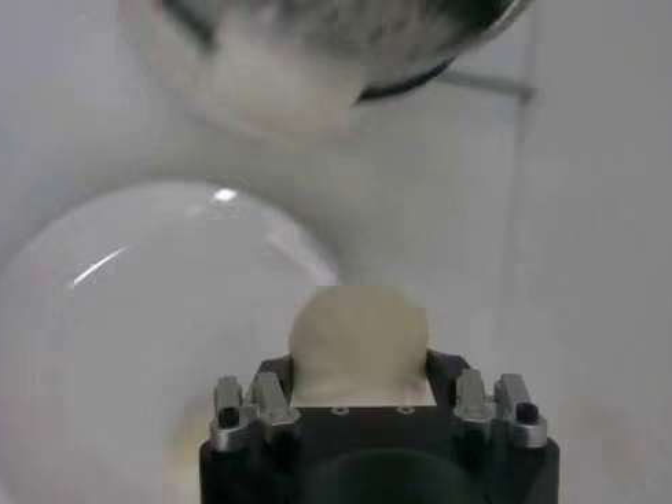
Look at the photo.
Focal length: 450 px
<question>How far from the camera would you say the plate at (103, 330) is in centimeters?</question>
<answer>38</answer>
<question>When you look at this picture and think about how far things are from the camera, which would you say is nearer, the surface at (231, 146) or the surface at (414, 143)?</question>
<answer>surface at (231, 146)</answer>
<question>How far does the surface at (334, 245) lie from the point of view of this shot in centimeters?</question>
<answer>46</answer>
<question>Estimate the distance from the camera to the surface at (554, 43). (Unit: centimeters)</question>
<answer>57</answer>
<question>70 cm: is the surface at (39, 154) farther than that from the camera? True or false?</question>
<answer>false</answer>
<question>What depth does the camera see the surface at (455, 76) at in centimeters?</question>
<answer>52</answer>
